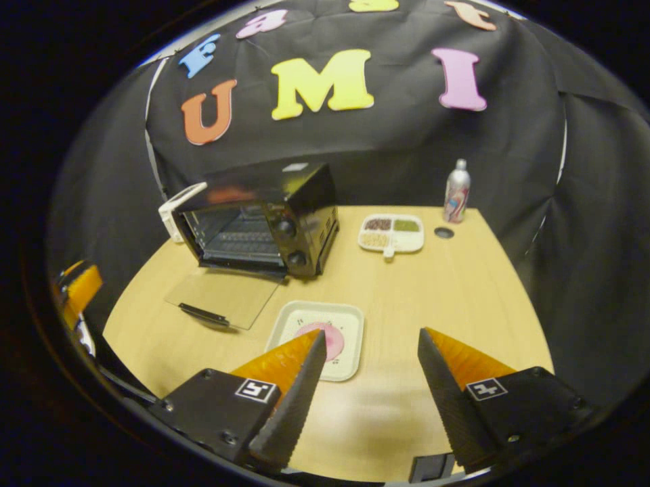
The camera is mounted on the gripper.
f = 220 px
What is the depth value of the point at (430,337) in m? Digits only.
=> 0.114
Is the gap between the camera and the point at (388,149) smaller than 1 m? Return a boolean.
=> True
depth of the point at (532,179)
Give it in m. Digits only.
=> 0.455
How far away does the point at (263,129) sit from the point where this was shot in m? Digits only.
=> 0.651
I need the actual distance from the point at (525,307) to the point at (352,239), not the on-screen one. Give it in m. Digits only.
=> 0.439
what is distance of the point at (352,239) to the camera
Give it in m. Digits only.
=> 0.549
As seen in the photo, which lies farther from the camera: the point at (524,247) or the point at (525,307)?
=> point at (524,247)
